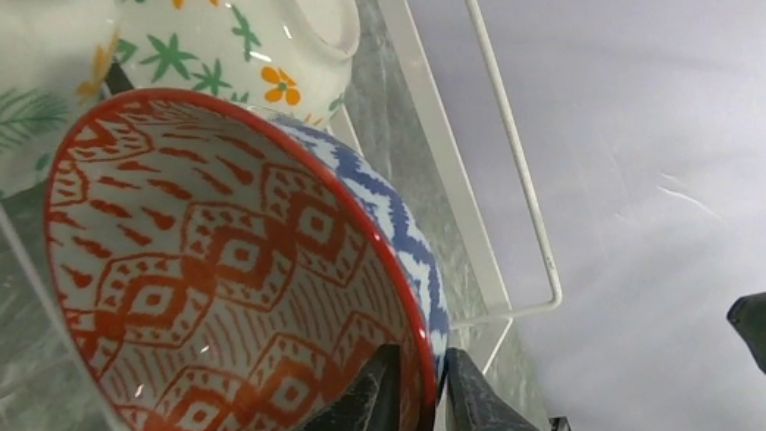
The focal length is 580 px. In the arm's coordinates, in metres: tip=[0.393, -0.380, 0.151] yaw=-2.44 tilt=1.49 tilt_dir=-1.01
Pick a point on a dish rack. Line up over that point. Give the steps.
Dish rack: at (19, 361)
Where the gripper would land: (255, 405)
Offset right in the picture ≈ -0.038 m
Offset up in the picture ≈ 0.016 m
Picture right, in the arm's axes = (cos(yaw), sin(yaw)) = (cos(-2.44), sin(-2.44)) = (-0.764, -0.645)
Picture up, in the arm's axes = (-sin(yaw), cos(yaw)) = (0.645, -0.764)
Move = offset right × picture right + offset up × picture up = -0.038 × (-0.764, -0.645) + 0.016 × (0.645, -0.764) = (0.039, 0.012) m
New position = tip + move = (0.393, -0.380) + (0.039, 0.012) = (0.432, -0.368) m
Distance to move = √(0.039² + 0.012²) = 0.041 m
Already lined up (within 0.02 m)? 0.041 ≥ 0.02, so no
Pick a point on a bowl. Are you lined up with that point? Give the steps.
Bowl: at (238, 262)
Where the gripper would land: (255, 405)
Offset right in the picture ≈ -0.023 m
Offset up in the picture ≈ 0.036 m
Picture right, in the arm's axes = (cos(yaw), sin(yaw)) = (cos(-2.44), sin(-2.44)) = (-0.764, -0.645)
Picture up, in the arm's axes = (-sin(yaw), cos(yaw)) = (0.645, -0.764)
Move = offset right × picture right + offset up × picture up = -0.023 × (-0.764, -0.645) + 0.036 × (0.645, -0.764) = (0.041, -0.013) m
New position = tip + move = (0.393, -0.380) + (0.041, -0.013) = (0.434, -0.393) m
Distance to move = √(0.041² + (-0.013)²) = 0.043 m
Lined up (within 0.02 m)? 0.043 ≥ 0.02, so no
